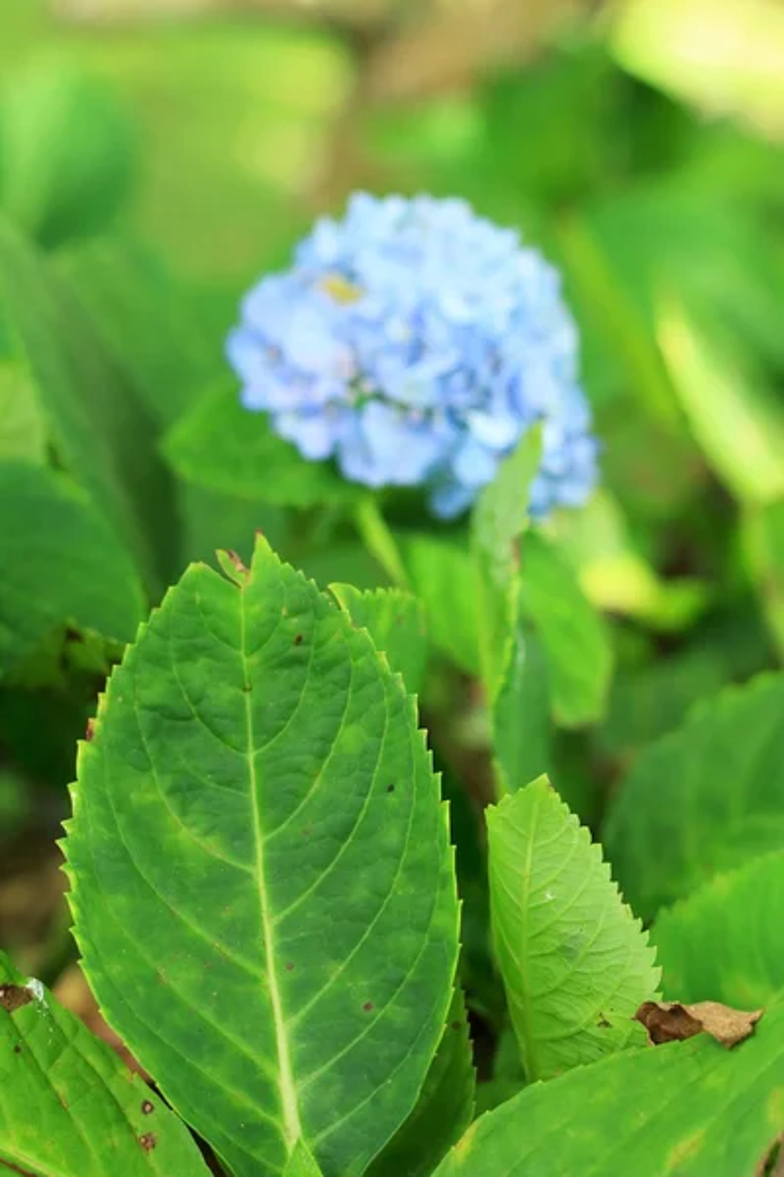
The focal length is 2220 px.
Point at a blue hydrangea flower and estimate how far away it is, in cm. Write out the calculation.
Pixel: (420, 352)
Endpoints: (259, 285), (588, 426)
Size in pixels = √((588 - 259)² + (426 - 285)²) = 358 px
Physical size ≈ 12.3 cm
Depth = focal length × physical size / size in pixels = 2220 × 12.3 / 358 = 76.3 cm
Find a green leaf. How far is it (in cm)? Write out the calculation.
Pixel: (563, 938)
Endpoints: (528, 789), (590, 1060)
Size in pixels = √((590 - 528)² + (1060 - 789)²) = 278 px
Physical size ≈ 7.3 cm
Depth = focal length × physical size / size in pixels = 2220 × 7.3 / 278 = 58.3 cm
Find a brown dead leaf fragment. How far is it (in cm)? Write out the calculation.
Pixel: (696, 1021)
Endpoints: (636, 1019), (755, 1024)
Size in pixels = √((755 - 636)² + (1024 - 1019)²) = 119 px
Physical size ≈ 3.0 cm
Depth = focal length × physical size / size in pixels = 2220 × 3.0 / 119 = 56.0 cm
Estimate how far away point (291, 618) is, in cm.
56.7
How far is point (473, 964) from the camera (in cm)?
69.5
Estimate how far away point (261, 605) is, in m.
0.57
